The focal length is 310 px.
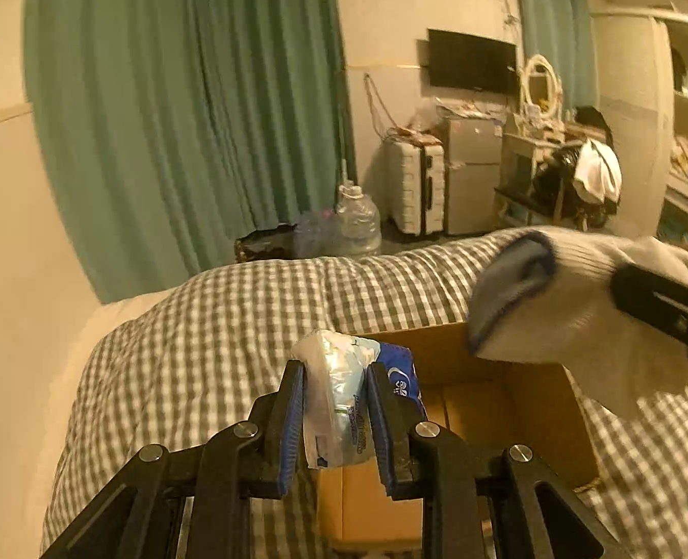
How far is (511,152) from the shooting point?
1867 mm

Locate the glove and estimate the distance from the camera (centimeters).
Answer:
(565,310), 8.6 centimeters

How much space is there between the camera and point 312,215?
1971 mm

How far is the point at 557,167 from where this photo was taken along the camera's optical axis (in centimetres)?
120.4

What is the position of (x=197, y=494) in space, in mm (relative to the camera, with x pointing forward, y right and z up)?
(47, -29, -43)

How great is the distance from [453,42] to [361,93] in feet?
2.570

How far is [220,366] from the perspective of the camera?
1.041 feet

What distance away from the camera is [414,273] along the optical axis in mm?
439

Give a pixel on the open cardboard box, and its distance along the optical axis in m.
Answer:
(514, 412), 0.302 m

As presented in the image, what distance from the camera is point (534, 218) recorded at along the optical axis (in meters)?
1.782

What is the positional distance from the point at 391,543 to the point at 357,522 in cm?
7.1

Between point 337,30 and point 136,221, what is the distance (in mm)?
1759

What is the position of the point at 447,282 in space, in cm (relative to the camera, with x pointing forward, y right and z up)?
(42.0, 14.4, -0.3)

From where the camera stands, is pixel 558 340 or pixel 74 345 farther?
pixel 74 345

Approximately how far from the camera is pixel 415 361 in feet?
1.026

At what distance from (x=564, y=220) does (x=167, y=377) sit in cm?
168.6

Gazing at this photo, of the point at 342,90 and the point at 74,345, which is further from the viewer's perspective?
the point at 342,90

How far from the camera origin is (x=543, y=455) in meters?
0.228

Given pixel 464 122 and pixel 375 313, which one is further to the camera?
pixel 464 122
